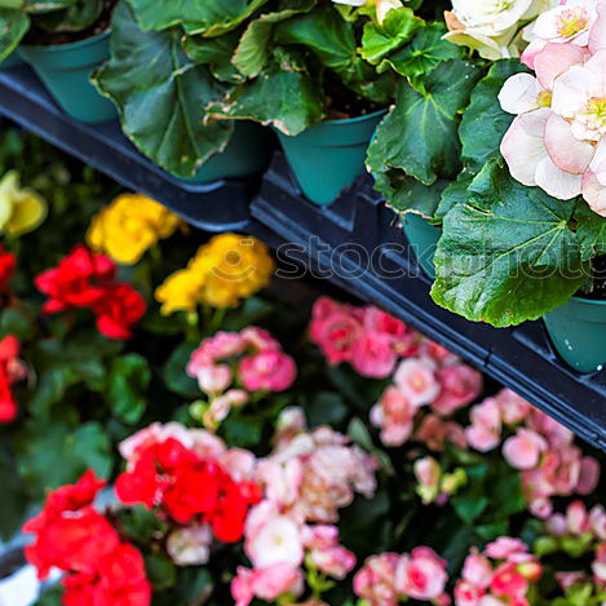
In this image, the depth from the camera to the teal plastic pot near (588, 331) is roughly 1.16 meters.
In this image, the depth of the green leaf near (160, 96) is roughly 1.31 meters.
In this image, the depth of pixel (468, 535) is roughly 1.60 meters.
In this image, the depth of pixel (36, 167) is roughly 1.94 meters.
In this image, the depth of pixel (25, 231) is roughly 1.93 meters.
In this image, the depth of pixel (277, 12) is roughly 1.24 meters.
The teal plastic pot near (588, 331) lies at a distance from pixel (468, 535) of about 0.48 meters.
